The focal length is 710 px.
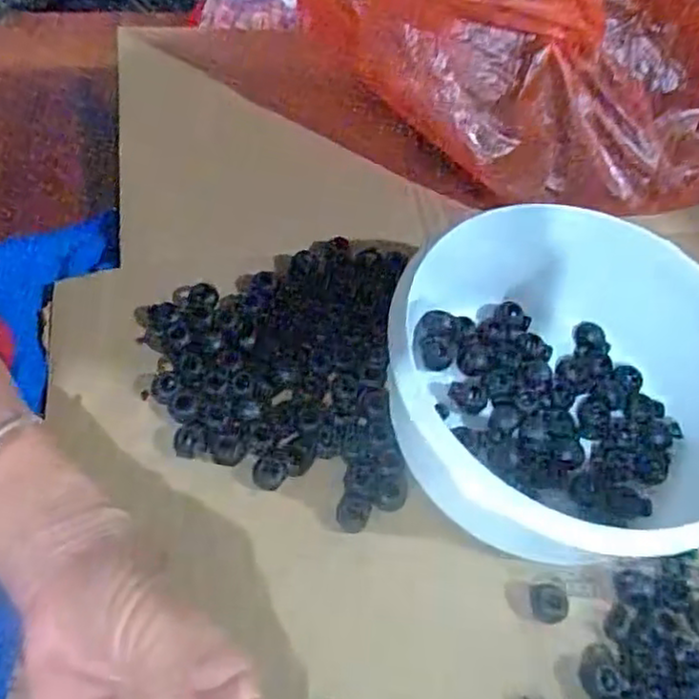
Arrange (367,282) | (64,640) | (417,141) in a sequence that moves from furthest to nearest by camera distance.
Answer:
(417,141) > (367,282) > (64,640)

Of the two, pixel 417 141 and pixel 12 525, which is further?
pixel 417 141

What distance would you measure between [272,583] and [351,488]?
0.178 feet

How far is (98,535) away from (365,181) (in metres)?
0.274

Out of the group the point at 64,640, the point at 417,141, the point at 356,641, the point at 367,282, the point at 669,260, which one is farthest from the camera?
the point at 417,141

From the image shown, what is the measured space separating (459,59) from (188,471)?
0.273 meters

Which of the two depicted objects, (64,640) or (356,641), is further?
(356,641)

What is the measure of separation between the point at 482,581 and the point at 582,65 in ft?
0.970

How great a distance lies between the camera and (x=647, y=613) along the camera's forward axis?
327 millimetres

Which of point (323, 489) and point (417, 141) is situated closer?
point (323, 489)

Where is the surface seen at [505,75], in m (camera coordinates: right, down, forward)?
(0.089, -0.157, 0.396)

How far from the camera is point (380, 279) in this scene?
0.382m

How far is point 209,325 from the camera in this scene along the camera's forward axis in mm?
362

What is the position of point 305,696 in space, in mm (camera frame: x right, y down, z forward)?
(-18, 137, 297)

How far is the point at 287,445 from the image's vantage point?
0.340 metres

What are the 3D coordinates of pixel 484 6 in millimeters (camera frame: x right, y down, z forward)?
(75, -192, 382)

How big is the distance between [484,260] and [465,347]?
4.7 cm

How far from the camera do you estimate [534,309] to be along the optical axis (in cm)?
39.4

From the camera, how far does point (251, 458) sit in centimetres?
33.6

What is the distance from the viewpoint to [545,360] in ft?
1.247

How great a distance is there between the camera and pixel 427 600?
1.062 ft

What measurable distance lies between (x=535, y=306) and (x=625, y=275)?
50 millimetres

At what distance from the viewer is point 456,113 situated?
0.409 meters
